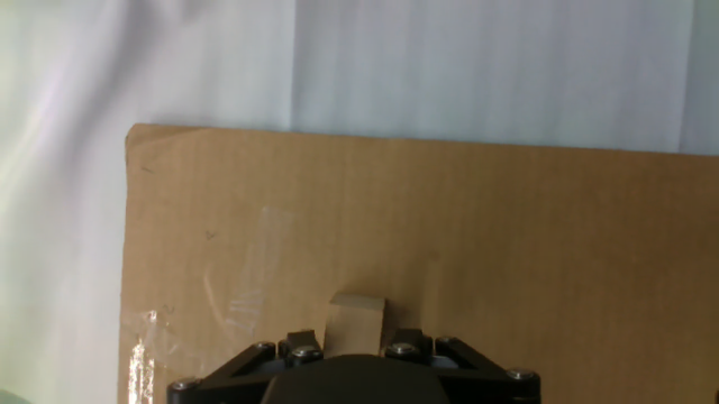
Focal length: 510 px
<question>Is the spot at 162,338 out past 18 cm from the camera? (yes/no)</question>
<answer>Yes.</answer>
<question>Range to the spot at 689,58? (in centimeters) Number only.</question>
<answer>27.0</answer>
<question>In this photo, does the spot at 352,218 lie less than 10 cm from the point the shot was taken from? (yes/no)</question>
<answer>No.</answer>
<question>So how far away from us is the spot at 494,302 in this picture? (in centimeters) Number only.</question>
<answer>27.7</answer>
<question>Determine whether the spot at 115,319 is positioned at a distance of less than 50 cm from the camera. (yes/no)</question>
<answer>Yes.</answer>
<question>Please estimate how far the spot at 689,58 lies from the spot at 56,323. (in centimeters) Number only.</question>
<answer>39.0</answer>
